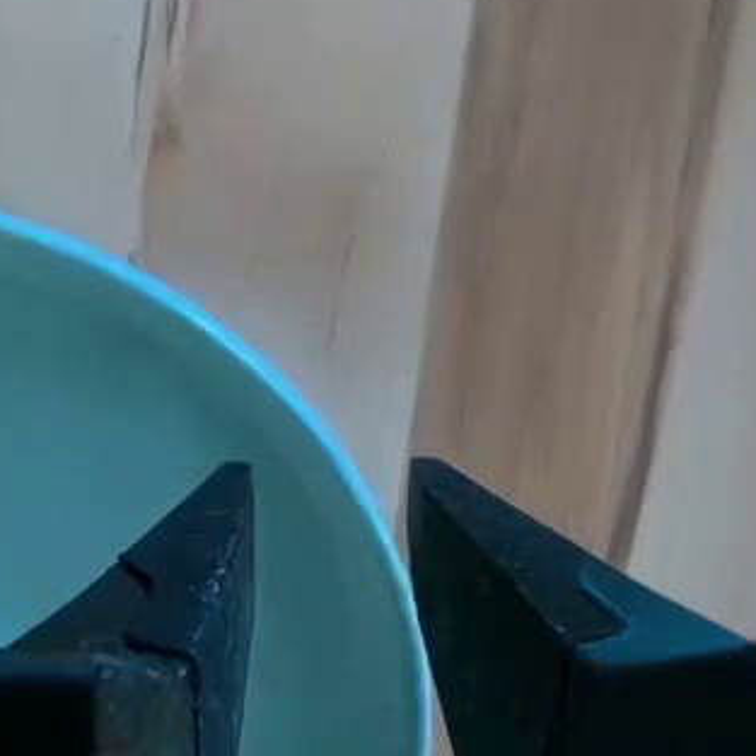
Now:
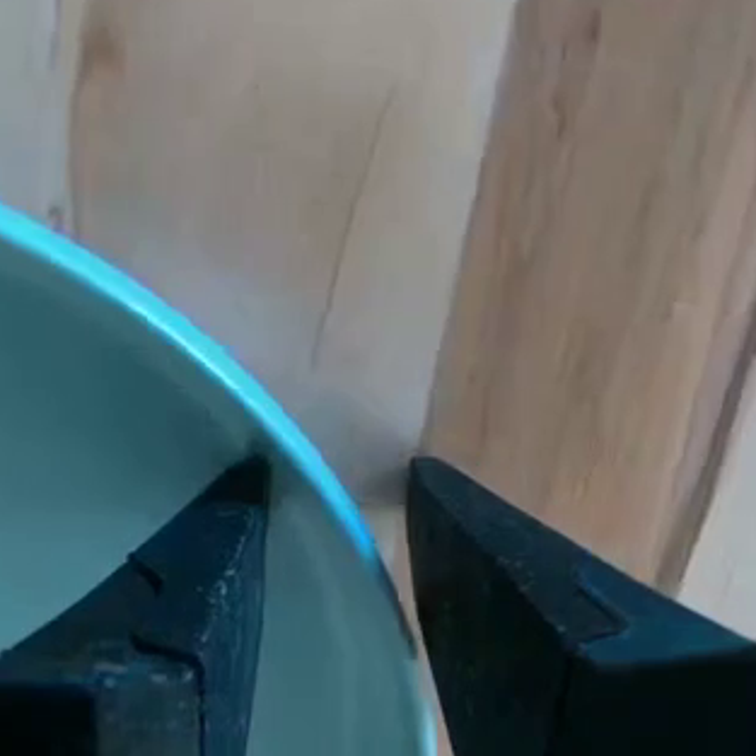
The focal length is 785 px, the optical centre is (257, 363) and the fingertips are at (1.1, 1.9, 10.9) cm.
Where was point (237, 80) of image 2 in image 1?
[265, 157]
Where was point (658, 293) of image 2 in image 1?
[586, 304]
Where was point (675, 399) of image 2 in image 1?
[610, 385]
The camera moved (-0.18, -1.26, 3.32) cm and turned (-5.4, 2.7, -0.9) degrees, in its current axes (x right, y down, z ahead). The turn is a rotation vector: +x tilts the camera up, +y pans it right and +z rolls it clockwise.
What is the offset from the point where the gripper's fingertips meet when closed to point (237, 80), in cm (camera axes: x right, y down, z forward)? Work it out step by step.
Same point in image 1: (265, 157)
Lens distortion: small
Without the rotation = (265, 157) rotated by (5.4, -2.7, 0.9) degrees = (232, 75)
Parallax in x = 232 - 237 = -5 px, too small to triangulate
Estimated depth ~ 9.3 cm
Right of the camera = (x - centre x) * depth / focal length = (237 - 257) * 9.3 / 785 = -0.2 cm
Down from the camera = (y - centre y) * depth / focal length = (80 - 363) * 9.3 / 785 = -3.4 cm
Offset = (right, down, depth) - fingertips = (-0.2, -3.4, 9.3) - (1.1, 1.9, 10.9) = (-1.3, -5.3, -1.6) cm
Between the fingers? no
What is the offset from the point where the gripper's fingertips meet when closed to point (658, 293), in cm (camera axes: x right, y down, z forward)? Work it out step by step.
Same point in image 1: (586, 304)
Lens distortion: small
Without the rotation = (586, 304) rotated by (5.4, -2.7, 0.9) degrees = (548, 236)
Parallax in x = 548 - 658 = -110 px
Pixels from centre = 548 - 257 = 291 px
Depth = (focal length * move right - pixels from centre * move ahead) / parallax = (785 * (-0.18) - 291 * 3.32) / (-110) = (-141.3 - 966.12) / (-110) = -1107.42 / (-110) = 10.1 cm
Right of the camera = (x - centre x) * depth / focal length = (658 - 257) * 10.1 / 785 = 5.2 cm
Down from the camera = (y - centre y) * depth / focal length = (293 - 363) * 10.1 / 785 = -0.9 cm
Offset = (right, down, depth) - fingertips = (5.2, -0.9, 10.1) - (1.1, 1.9, 10.9) = (4.1, -2.8, -0.8) cm
Between the fingers? no
